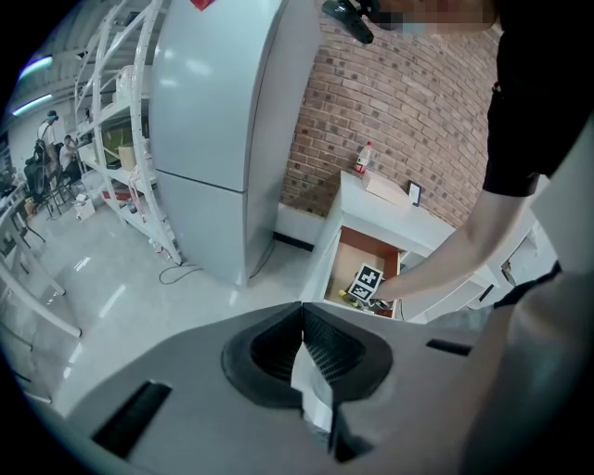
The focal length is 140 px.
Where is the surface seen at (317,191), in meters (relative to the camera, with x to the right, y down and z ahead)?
(0.126, -0.328, 1.016)

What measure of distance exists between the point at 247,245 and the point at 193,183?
0.372 meters

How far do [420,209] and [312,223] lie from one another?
84.7cm

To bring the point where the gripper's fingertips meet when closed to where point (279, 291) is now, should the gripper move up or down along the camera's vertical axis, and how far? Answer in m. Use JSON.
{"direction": "down", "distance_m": 0.356}

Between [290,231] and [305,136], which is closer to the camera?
[305,136]

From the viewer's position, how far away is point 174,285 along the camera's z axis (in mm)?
717

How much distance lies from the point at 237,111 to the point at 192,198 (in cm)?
38.6

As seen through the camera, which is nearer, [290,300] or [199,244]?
[199,244]

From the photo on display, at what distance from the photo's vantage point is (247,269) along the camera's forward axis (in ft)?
2.588

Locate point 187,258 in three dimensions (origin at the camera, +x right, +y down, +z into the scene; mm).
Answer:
(-822, 167, 838)

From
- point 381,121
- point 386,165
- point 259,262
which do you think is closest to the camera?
point 381,121

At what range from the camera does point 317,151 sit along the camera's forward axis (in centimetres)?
84.5

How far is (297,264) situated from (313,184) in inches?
26.48

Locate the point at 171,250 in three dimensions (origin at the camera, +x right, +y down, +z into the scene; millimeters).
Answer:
(-883, 107, 748)

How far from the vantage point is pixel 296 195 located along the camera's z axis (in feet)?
3.498

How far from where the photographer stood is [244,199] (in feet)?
1.570

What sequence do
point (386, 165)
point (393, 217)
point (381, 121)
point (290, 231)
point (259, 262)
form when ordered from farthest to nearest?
point (290, 231) > point (259, 262) > point (386, 165) > point (381, 121) > point (393, 217)

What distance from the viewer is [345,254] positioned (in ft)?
2.043

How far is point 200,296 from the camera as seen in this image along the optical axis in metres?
0.747

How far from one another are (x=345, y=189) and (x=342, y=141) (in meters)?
0.459

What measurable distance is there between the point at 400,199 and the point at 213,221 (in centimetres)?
88.2

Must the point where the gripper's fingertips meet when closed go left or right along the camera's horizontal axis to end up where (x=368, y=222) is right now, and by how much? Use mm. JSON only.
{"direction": "right", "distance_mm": 222}

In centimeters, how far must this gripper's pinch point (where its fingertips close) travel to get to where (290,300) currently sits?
93.3

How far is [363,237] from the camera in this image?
0.582 meters

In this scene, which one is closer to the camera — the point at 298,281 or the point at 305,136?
the point at 305,136

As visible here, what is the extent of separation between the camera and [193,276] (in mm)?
813

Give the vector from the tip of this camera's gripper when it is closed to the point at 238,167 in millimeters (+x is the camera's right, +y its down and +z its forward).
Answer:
(-200, -264, 277)
